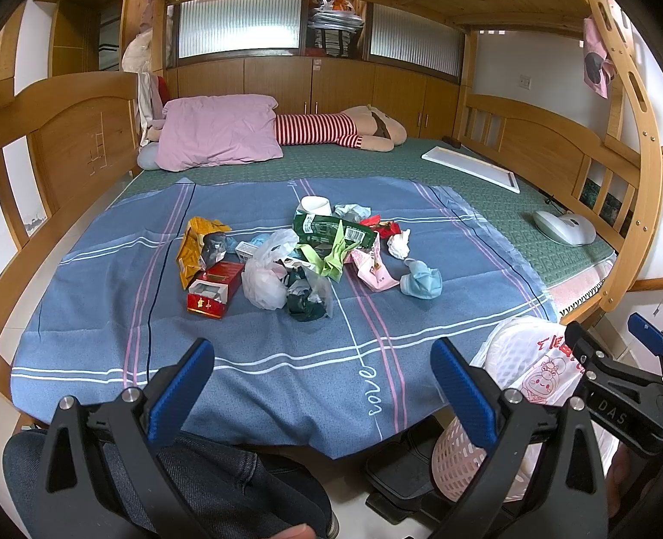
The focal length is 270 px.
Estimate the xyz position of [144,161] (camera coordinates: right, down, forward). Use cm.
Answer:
(-75.6, -43.6, 80.8)

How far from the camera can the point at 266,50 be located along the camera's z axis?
1093 mm

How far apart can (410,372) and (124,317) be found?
417 mm

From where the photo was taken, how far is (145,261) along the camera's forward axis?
40.7 cm

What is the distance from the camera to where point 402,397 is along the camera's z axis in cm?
28.9

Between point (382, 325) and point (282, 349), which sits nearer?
point (282, 349)

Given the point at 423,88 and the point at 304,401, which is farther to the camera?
the point at 423,88

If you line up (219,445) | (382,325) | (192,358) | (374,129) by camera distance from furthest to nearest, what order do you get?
(374,129) > (382,325) > (219,445) > (192,358)

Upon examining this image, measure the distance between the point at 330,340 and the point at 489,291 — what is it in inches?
12.24

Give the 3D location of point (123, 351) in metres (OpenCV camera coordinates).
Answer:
(-0.279, 0.112, 0.261)

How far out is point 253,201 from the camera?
0.621m

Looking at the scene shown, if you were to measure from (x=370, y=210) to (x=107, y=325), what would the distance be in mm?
588

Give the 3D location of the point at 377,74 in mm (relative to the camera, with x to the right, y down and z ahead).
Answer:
(295, -1187, 1274)

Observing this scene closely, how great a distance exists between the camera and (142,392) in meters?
0.063

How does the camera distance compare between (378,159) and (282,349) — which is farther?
(378,159)

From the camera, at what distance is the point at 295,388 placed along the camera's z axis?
27.1 centimetres

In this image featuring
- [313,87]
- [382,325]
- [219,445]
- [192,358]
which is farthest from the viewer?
[313,87]

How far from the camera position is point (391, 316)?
0.367 metres

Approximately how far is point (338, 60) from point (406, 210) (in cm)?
119.8

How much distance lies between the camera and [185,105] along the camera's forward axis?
0.829 meters

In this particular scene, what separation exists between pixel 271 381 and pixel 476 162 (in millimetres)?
1470

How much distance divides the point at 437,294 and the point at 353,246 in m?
0.148

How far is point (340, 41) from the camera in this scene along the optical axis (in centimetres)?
121.0
